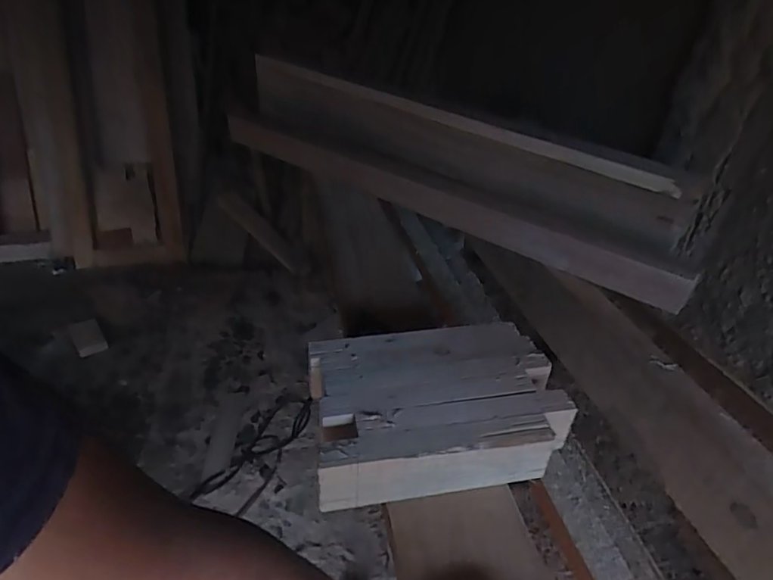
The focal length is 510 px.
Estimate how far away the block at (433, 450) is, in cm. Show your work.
Endpoints: (318, 467), (570, 429)
Physical size ~ 27.9 cm
Size in pixels = sqrt((570 - 318)**2 + (467 - 429)**2) = 255 px
Depth = focal length * physical size / size in pixels = 510 * 27.9 / 255 = 55.8 cm
